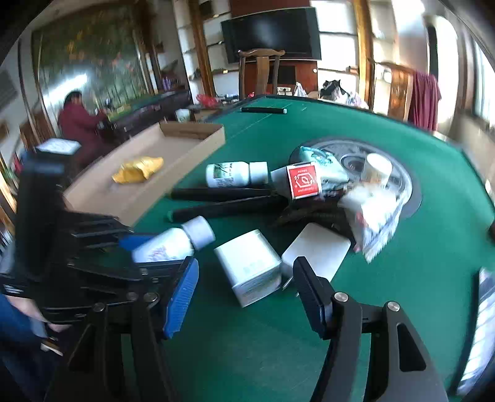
Prompt: Tell me how wide the small white box is. In mm, please.
Response: 36 millimeters

